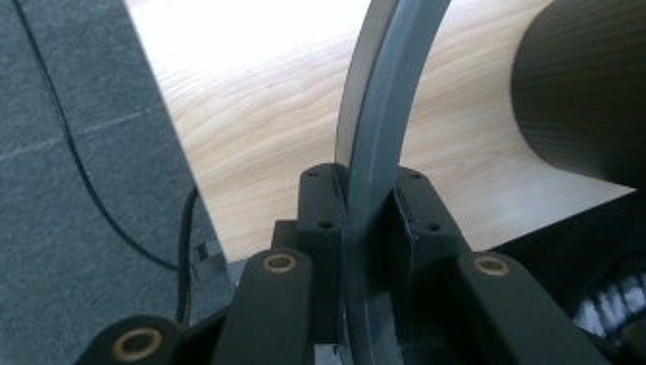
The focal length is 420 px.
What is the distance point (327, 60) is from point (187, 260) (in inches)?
30.73

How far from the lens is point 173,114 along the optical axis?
0.385m

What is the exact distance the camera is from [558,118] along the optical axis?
14.73 inches

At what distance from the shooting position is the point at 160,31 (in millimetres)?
372

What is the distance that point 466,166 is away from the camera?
43.5cm

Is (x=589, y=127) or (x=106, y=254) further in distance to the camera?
(x=106, y=254)

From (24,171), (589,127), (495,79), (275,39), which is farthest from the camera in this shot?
(24,171)

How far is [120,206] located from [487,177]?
870 mm

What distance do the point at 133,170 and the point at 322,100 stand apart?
743 mm

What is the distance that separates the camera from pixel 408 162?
16.74 inches

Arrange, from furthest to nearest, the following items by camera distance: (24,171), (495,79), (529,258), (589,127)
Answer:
(24,171), (529,258), (495,79), (589,127)

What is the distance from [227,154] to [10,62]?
0.832 meters

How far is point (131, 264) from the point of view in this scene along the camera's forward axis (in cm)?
102.4

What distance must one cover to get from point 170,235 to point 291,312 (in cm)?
104.0

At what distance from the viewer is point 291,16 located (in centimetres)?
38.7

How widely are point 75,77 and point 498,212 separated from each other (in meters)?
0.941

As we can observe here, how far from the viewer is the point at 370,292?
92 mm

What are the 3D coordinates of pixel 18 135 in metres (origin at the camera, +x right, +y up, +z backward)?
(-0.695, 0.108, -0.945)

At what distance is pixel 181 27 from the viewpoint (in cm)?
37.5

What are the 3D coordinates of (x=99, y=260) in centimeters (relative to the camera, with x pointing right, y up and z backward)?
(-54.6, -19.0, -101.3)

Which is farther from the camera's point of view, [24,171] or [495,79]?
[24,171]

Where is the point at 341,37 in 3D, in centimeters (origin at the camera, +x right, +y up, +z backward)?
(1.7, 13.8, -39.7)

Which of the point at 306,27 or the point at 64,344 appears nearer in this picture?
the point at 306,27
